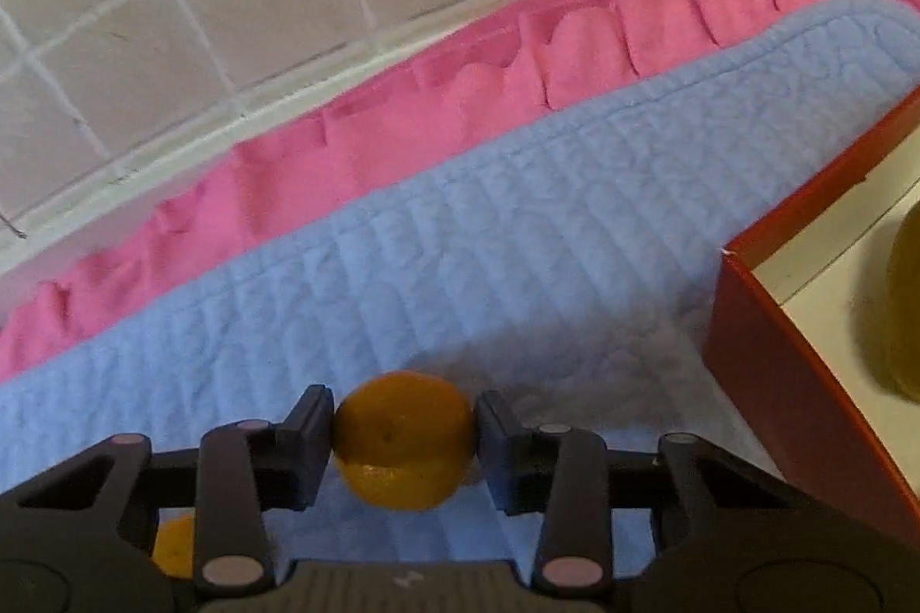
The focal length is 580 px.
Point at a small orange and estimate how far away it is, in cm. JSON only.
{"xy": [405, 432], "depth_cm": 12.5}
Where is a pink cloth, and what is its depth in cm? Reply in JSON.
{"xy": [625, 15], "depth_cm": 24.1}
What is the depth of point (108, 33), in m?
0.222
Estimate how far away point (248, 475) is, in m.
0.079
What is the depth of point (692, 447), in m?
0.083
